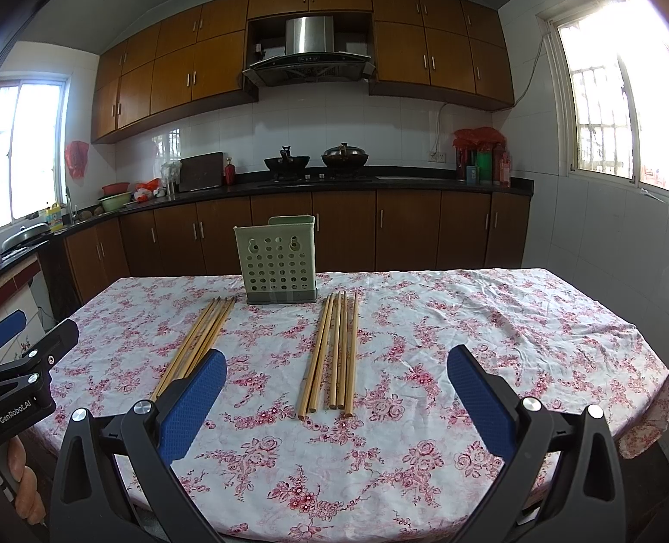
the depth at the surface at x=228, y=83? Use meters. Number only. 1.39
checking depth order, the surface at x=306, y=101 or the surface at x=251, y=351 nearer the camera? surface at x=251, y=351
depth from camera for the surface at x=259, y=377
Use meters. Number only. 0.29
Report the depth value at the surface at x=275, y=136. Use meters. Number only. 1.89
